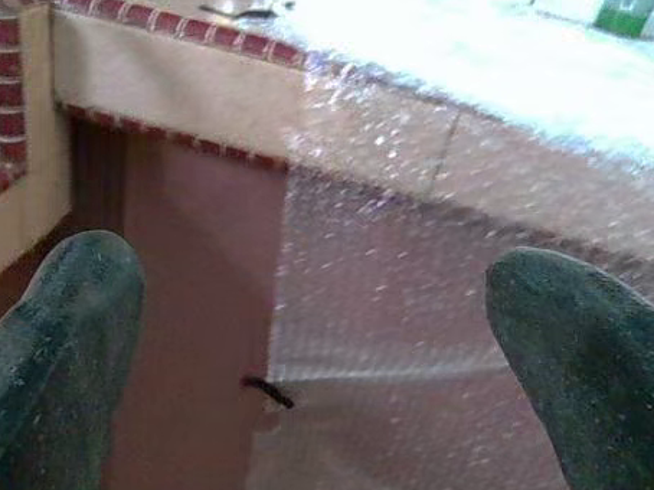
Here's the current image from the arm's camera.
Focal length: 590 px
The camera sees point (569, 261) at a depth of four inches.
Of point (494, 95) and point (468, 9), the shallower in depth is point (494, 95).
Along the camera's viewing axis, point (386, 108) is fourteen inches out.
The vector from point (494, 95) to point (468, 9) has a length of four inches.
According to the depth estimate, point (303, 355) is eighteen inches from the camera.
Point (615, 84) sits fourteen inches from the camera.
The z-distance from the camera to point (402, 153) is fourteen inches.
